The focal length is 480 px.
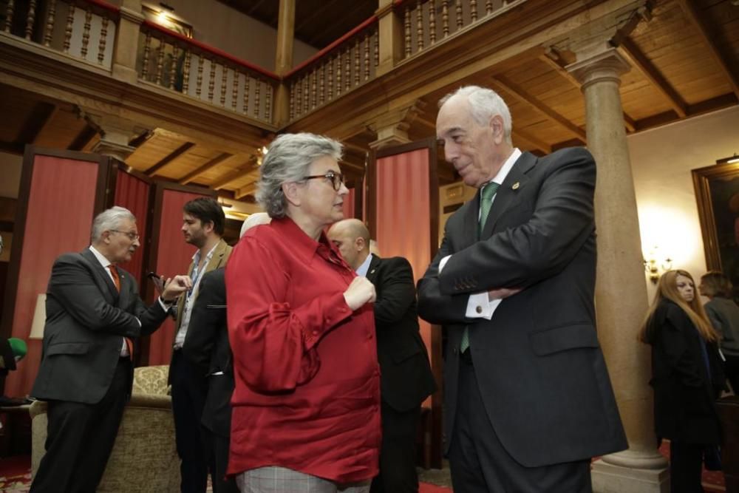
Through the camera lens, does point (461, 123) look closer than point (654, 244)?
Yes

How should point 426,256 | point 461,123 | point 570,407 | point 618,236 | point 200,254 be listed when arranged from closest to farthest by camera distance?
point 570,407 → point 461,123 → point 200,254 → point 618,236 → point 426,256

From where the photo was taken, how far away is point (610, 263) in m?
4.10

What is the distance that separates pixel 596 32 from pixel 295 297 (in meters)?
4.83

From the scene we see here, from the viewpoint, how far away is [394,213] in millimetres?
5469

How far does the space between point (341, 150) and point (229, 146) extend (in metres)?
7.28

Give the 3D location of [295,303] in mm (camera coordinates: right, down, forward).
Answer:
(-186, 144, 1211)

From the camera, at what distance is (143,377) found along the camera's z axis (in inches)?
136

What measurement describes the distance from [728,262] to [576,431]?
6.75 meters

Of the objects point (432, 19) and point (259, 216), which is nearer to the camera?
point (259, 216)

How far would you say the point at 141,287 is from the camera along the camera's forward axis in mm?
6016

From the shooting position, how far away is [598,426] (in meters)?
1.10

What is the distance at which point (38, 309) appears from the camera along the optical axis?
14.7ft

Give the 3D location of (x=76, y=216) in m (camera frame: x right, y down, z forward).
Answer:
(-3.33, -0.34, 5.45)

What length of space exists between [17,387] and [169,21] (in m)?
8.08

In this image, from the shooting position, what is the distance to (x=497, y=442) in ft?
3.87

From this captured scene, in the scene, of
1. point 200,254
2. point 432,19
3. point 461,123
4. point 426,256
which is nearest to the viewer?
point 461,123

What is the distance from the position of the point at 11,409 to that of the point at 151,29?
5899 mm

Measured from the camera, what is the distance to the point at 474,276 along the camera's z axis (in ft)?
3.93

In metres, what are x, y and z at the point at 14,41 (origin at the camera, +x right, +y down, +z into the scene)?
(-4.52, -2.62, 6.10)

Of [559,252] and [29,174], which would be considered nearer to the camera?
[559,252]

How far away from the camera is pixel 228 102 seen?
8656mm

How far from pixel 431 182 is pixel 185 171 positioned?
6896 mm
